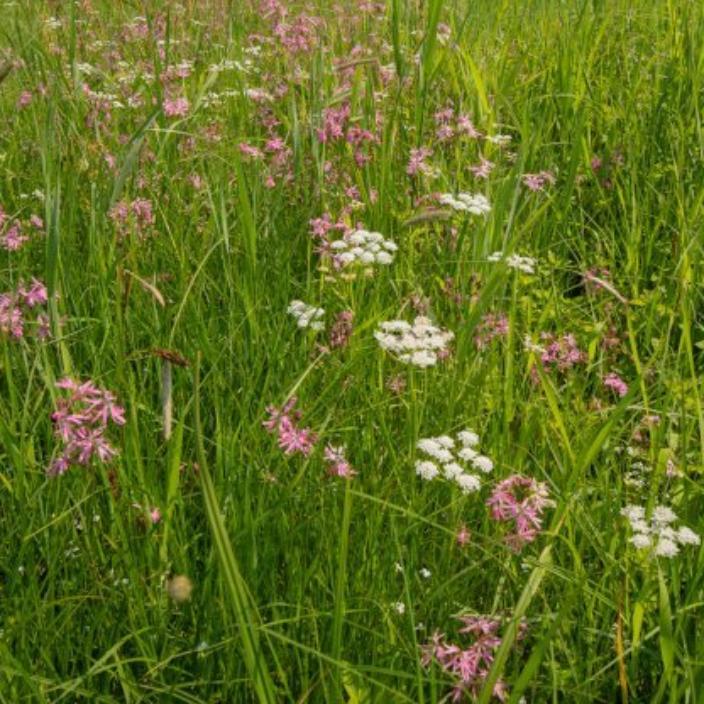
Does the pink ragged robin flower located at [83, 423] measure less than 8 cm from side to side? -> yes
